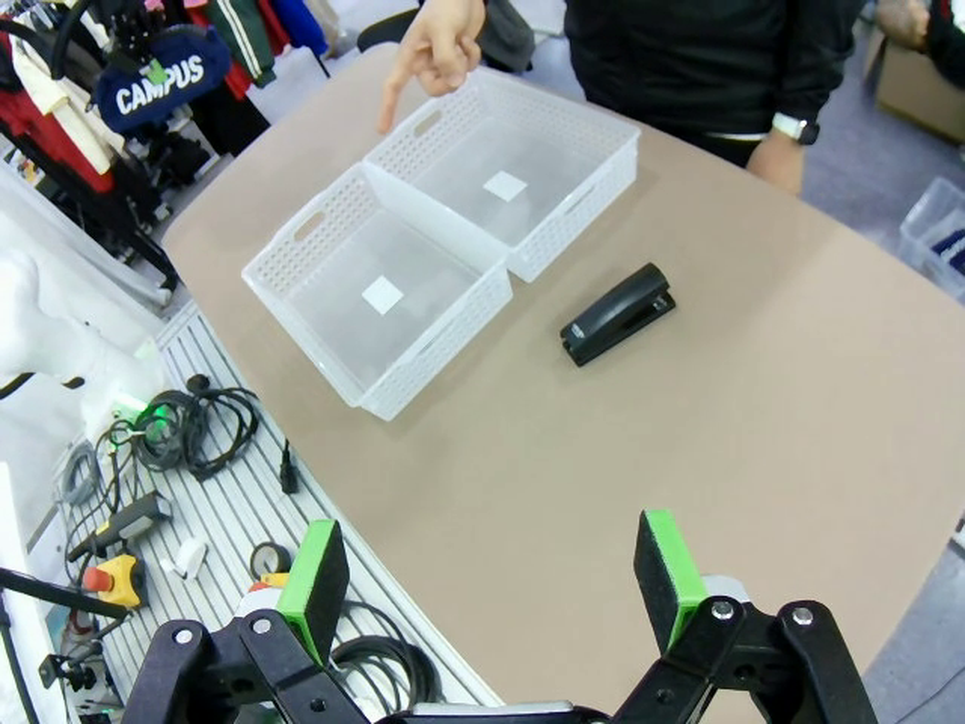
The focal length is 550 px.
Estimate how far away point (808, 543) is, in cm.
39.3
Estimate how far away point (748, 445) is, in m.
0.447
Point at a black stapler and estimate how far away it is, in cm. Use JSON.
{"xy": [638, 300], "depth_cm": 49.3}
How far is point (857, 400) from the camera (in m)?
0.428
